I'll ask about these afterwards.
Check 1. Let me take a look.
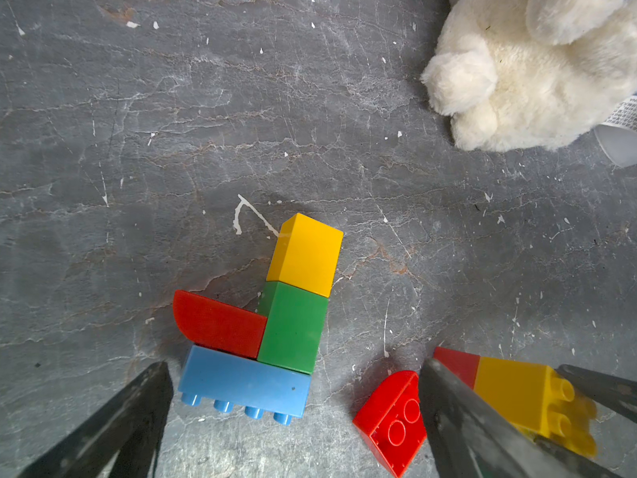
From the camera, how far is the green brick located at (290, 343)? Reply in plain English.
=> It's roughly 143 mm from the lens.
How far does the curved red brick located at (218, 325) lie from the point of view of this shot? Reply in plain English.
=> The camera is 129 mm from the curved red brick located at (218, 325).
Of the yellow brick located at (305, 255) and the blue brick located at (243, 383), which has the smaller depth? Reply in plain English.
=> It's the blue brick.
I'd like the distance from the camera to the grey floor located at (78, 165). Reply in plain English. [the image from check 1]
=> About 137 mm from the camera.
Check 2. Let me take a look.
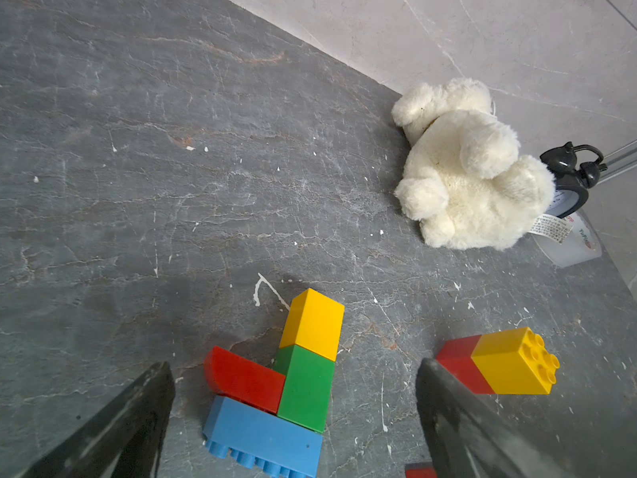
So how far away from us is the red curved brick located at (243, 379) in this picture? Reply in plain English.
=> Close to 154 mm.
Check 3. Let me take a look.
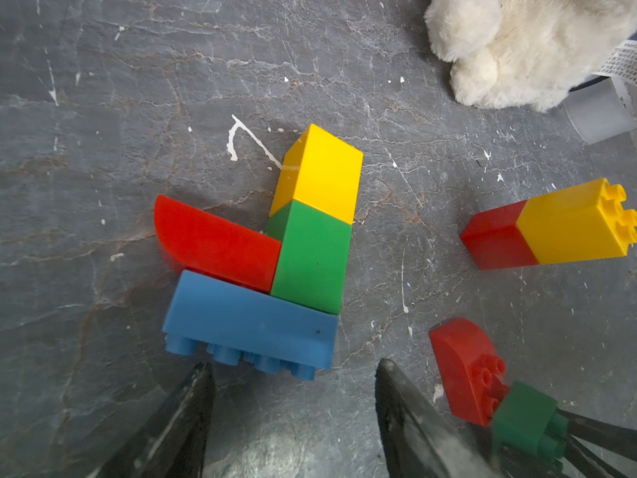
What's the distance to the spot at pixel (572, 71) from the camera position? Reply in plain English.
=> Estimated at 232 mm.
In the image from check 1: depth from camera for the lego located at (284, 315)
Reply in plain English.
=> Maybe 144 mm.
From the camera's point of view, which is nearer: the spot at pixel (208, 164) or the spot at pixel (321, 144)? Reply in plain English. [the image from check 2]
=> The spot at pixel (208, 164).
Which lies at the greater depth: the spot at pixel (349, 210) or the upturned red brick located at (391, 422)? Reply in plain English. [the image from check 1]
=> The spot at pixel (349, 210) sits farther back.
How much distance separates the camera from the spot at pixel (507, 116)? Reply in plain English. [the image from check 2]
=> Somewhere near 584 mm.
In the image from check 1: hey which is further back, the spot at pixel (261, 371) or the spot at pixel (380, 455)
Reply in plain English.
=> The spot at pixel (380, 455) is more distant.
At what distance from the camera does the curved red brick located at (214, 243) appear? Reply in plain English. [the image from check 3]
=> Depth: 93 mm.
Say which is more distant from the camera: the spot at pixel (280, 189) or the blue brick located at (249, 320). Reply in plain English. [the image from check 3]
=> The spot at pixel (280, 189).
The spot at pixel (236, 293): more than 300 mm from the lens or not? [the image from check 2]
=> no
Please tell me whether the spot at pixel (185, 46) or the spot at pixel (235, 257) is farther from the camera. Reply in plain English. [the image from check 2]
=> Looks like the spot at pixel (185, 46).
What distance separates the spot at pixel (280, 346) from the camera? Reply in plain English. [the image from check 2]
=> Maybe 199 mm.
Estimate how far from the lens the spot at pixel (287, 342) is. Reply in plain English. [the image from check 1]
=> Close to 142 mm.
